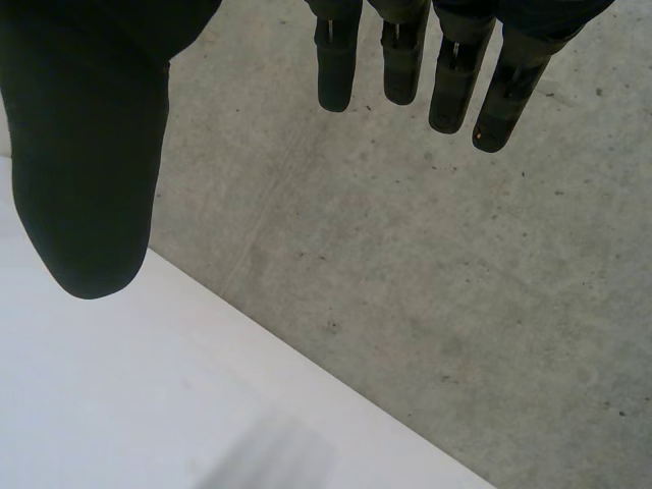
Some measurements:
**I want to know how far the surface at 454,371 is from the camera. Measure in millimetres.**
651 millimetres

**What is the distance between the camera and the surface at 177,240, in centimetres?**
78 centimetres

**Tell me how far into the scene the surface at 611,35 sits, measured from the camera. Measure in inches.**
22 inches

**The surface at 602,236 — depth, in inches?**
23 inches

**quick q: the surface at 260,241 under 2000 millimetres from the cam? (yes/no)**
yes

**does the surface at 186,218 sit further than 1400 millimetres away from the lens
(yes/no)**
no

